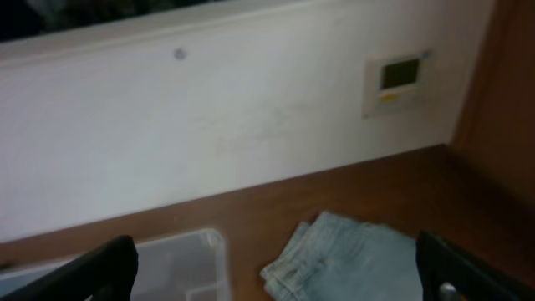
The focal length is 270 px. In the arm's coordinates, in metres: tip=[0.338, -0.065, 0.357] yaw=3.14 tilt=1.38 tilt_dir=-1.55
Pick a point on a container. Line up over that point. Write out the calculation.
Container: pixel (182, 275)
Going straight down, the gripper lands: below the picture
Error right in the picture ≈ -0.177 m
Error up in the picture ≈ 0.180 m
Picture right, in the arm's axes = (cos(yaw), sin(yaw)) = (cos(3.14), sin(3.14)) = (-1.000, 0.002)
Picture up, in the arm's axes = (-sin(yaw), cos(yaw)) = (-0.002, -1.000)
Move = error right × picture right + error up × picture up = -0.177 × (-1.000, 0.002) + 0.180 × (-0.002, -1.000) = (0.177, -0.180) m
Target = tip + move = (0.338, -0.065) + (0.177, -0.180) = (0.515, -0.245) m
Distance to move = √(0.177² + (-0.180)²) = 0.252 m
Already lined up (within 0.02 m)? 0.252 ≥ 0.02, so no
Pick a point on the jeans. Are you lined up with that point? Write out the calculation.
Jeans: pixel (346, 262)
Going straight down, the gripper lands: below the picture
Error right in the picture ≈ 0.088 m
Error up in the picture ≈ 0.192 m
Picture right, in the arm's axes = (cos(yaw), sin(yaw)) = (cos(3.14), sin(3.14)) = (-1.000, 0.002)
Picture up, in the arm's axes = (-sin(yaw), cos(yaw)) = (-0.002, -1.000)
Move = error right × picture right + error up × picture up = 0.088 × (-1.000, 0.002) + 0.192 × (-0.002, -1.000) = (-0.088, -0.192) m
Target = tip + move = (0.338, -0.065) + (-0.088, -0.192) = (0.250, -0.257) m
Distance to move = √((-0.088)² + (-0.192)²) = 0.211 m
Lined up (within 0.02 m)? 0.211 ≥ 0.02, so no
